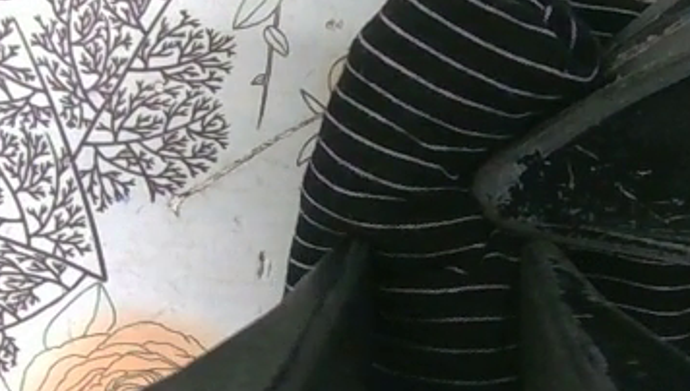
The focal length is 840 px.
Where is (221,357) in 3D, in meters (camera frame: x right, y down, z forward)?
(-0.013, 0.018, 0.095)

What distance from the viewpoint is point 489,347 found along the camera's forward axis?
14.2 centimetres

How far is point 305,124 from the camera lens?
161mm

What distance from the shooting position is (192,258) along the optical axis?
16.5cm

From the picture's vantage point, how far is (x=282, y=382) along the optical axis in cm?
8.6

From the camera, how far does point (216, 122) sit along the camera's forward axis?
0.159 m

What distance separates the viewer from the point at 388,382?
145mm

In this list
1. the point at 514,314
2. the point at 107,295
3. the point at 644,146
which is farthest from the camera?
the point at 107,295

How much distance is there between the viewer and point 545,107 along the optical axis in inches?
5.06

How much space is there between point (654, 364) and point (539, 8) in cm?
6.2

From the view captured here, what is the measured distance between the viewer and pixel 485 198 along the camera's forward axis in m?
0.135

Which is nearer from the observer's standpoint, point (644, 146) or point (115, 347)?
point (644, 146)

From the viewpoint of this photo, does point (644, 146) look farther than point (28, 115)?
No

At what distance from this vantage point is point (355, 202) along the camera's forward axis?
14.3cm

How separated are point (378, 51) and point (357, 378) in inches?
2.14

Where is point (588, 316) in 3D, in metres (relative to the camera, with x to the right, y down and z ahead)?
(0.030, 0.015, 0.101)

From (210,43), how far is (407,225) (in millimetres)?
50

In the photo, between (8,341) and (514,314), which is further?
(8,341)

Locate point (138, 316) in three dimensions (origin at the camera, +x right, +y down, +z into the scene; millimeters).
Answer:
(-39, 23, 167)

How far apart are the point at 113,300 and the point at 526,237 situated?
0.080 m

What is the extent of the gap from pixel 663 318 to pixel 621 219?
0.019 meters

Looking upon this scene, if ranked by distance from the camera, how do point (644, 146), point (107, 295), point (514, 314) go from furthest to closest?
point (107, 295) > point (514, 314) > point (644, 146)

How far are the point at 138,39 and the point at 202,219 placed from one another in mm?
35
